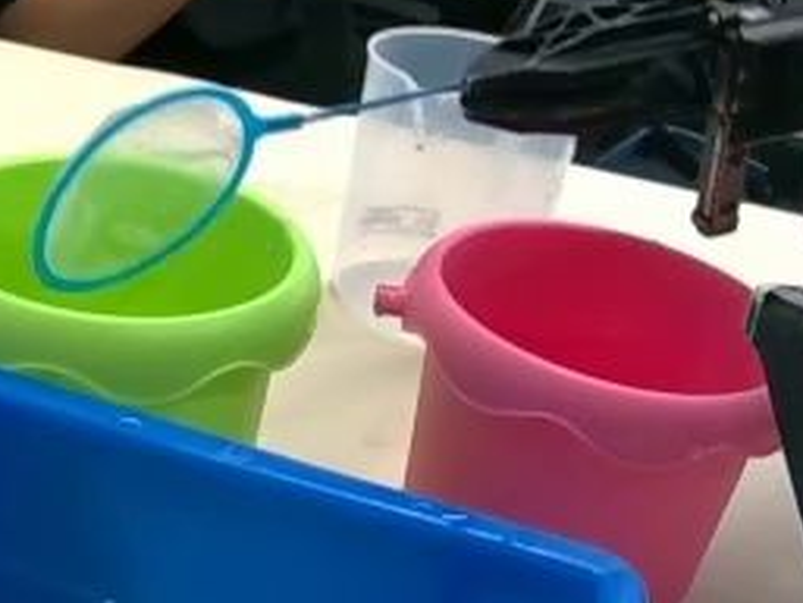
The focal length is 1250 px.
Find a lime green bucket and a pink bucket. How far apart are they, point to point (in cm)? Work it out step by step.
Lime green bucket: at (186, 340), depth ≈ 32.3 cm
Pink bucket: at (591, 409), depth ≈ 31.5 cm
Difference in the image plane ≈ 10.5 cm
Depth difference = 32.3 − 31.5 = 0.8 cm
Straight-line distance = √(difference in the image plane² + depth difference²) = √(10.5² + 0.8²) = 10.5 cm
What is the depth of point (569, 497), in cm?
33.0
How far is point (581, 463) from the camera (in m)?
0.324
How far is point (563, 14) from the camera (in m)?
0.382
